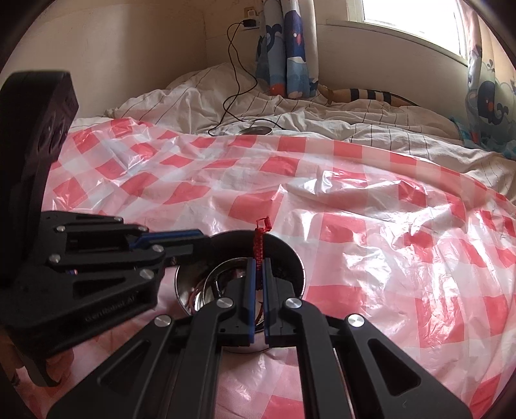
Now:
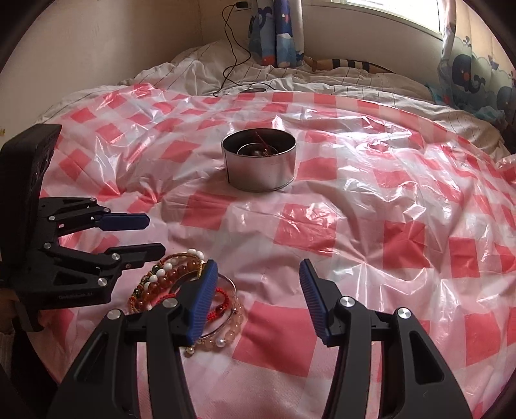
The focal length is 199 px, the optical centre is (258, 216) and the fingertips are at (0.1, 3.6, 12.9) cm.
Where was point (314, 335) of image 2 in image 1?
out of view
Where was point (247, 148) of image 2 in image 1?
[227, 265]
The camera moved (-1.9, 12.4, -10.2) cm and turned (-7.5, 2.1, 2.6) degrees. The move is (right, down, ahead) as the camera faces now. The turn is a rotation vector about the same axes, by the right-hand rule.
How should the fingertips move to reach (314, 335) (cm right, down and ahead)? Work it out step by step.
Same point in image 1: out of view, so can't triangulate
Depth ≈ 11.8 cm
Right of the camera ≈ 4.0 cm
Down from the camera ≈ 8.4 cm
From the fingertips = (right, down, depth) − fingertips = (4.0, 8.4, 11.8) − (0.1, 3.6, 12.9) = (3.9, 4.8, -1.1) cm
Between the fingers? no
